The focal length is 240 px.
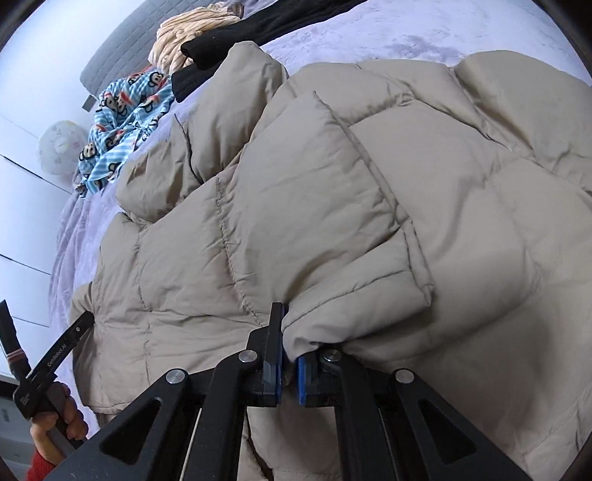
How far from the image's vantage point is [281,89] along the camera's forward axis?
15.2 centimetres

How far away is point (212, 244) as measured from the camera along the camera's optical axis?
0.446 ft

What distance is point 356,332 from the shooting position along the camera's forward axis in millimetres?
79

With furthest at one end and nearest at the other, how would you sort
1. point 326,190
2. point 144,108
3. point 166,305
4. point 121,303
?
point 144,108 > point 121,303 > point 166,305 > point 326,190

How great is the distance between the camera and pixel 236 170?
0.15 m

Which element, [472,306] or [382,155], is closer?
[472,306]

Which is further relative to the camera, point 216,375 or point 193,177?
point 193,177

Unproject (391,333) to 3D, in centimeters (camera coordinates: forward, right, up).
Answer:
(8.2, 3.8, -3.6)

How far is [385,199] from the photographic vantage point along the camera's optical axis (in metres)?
0.10

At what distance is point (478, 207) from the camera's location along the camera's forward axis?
3.13 inches

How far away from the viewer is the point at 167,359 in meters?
0.13

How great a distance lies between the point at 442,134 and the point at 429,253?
0.07 m

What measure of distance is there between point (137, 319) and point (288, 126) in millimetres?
186

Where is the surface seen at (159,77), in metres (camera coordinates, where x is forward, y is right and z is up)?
(0.487, -0.401, 0.500)

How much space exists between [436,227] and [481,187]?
0.104ft

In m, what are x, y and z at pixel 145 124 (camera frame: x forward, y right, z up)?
(0.387, -0.322, 0.257)

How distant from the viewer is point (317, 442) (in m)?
0.08

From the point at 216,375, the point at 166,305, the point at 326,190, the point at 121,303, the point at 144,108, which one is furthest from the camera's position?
the point at 144,108

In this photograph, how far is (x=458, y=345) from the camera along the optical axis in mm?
71

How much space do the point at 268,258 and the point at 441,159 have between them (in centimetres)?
10.0

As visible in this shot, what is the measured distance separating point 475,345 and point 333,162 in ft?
0.33

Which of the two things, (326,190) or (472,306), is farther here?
(326,190)

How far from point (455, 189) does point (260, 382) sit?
112 mm
